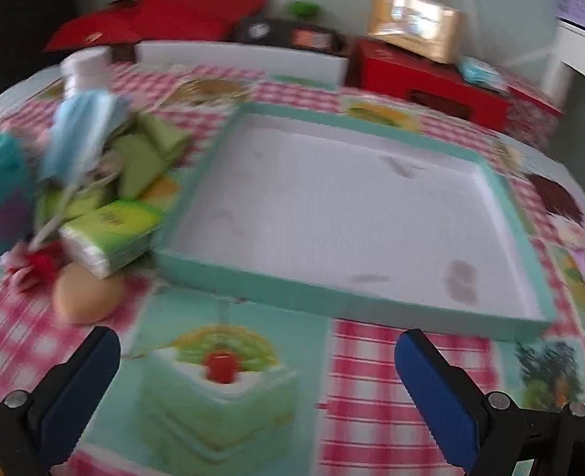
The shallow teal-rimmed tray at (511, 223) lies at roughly 0.267 m from the camera.
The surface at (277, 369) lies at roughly 0.174 m from the camera.
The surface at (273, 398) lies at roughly 0.161 m from the camera.
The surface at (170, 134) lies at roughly 0.288 m from the camera.
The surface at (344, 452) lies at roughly 0.143 m from the camera.
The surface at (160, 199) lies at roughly 0.258 m from the camera.
